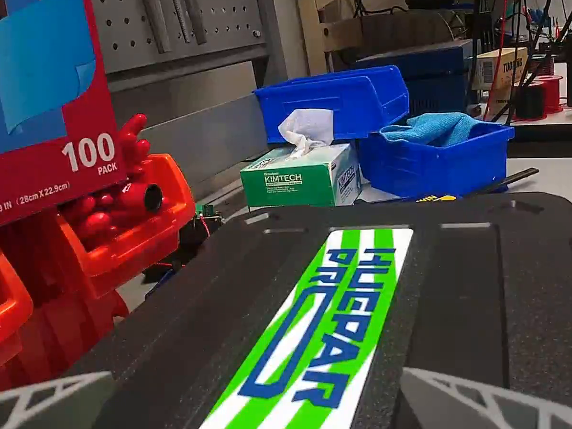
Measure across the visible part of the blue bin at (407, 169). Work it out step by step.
Real span ≈ 18.2 cm
Edge pixels: (362, 171), (506, 155)
Apparent span = √((506 − 362)² + (171 − 155)²) = 145 px
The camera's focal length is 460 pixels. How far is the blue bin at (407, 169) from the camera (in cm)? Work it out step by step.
Distance = focal length × real span / apparent span = 460 × 18.2 / 145 = 57.7 cm
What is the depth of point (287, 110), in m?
0.630
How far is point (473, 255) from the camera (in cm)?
18.5
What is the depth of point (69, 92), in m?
0.254
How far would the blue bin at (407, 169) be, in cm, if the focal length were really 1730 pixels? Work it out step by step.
Distance = focal length × real span / apparent span = 1730 × 18.2 / 145 = 217.1 cm
